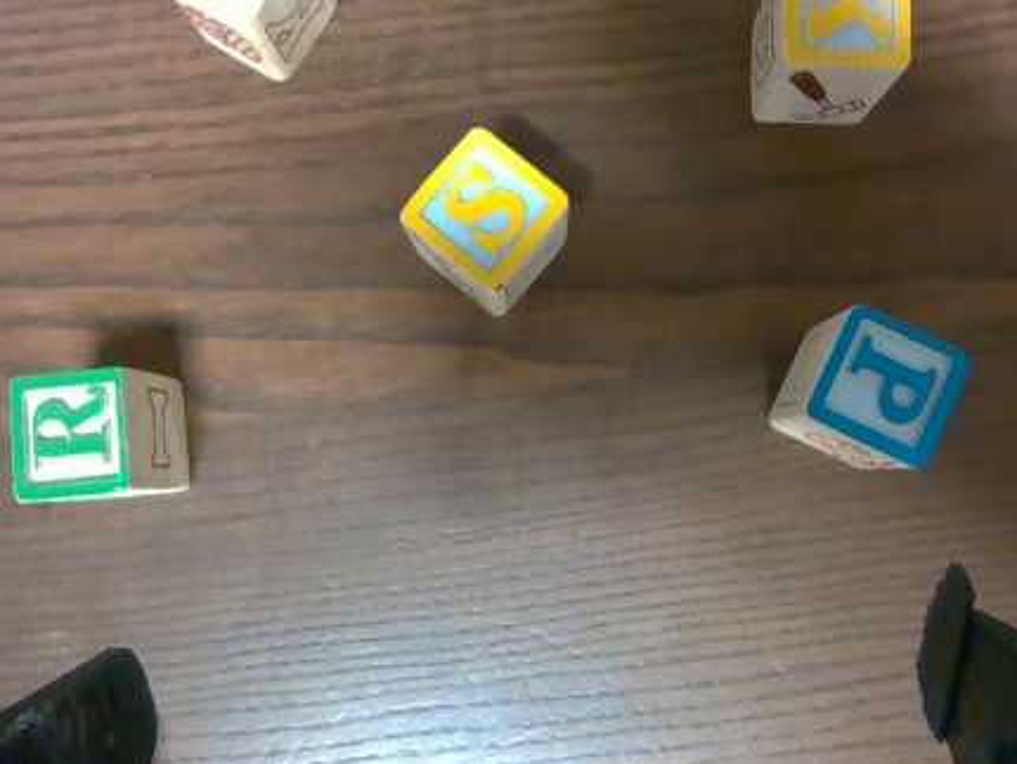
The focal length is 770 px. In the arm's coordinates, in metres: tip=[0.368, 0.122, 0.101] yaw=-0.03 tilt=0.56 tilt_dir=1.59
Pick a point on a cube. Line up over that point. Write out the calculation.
Cube: pixel (95, 417)
Spot straight below the gripper: (536, 610)
Offset right in the image ~ -0.103 m
Offset up in the image ~ 0.046 m
Image right, in the arm's axes = (cos(yaw), sin(yaw)) = (cos(-0.03), sin(-0.03)) = (1.000, -0.030)
Image up, in the arm's axes = (-sin(yaw), cos(yaw)) = (0.030, 1.000)
Move = offset right * image right + offset up * image up = -0.103 * (1.000, -0.030) + 0.046 * (0.030, 1.000) = (-0.102, 0.049) m
Target = tip + move = (0.368, 0.122) + (-0.102, 0.049) = (0.266, 0.171) m
Distance to move = sqrt((-0.102)**2 + 0.049**2) = 0.113 m
Lined up before the move (within 0.02 m)? 0.113 >= 0.02, so no
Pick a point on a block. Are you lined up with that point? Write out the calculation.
Block: pixel (486, 214)
Spot straight below the gripper: (536, 610)
Offset right in the image ~ -0.012 m
Offset up in the image ~ 0.095 m
Image right, in the arm's axes = (cos(yaw), sin(yaw)) = (cos(-0.03), sin(-0.03)) = (1.000, -0.030)
Image up, in the arm's axes = (-sin(yaw), cos(yaw)) = (0.030, 1.000)
Move = offset right * image right + offset up * image up = -0.012 * (1.000, -0.030) + 0.095 * (0.030, 1.000) = (-0.009, 0.095) m
Target = tip + move = (0.368, 0.122) + (-0.009, 0.095) = (0.359, 0.217) m
Distance to move = sqrt((-0.009)**2 + 0.095**2) = 0.095 m
Lined up (within 0.02 m)? 0.095 >= 0.02, so no
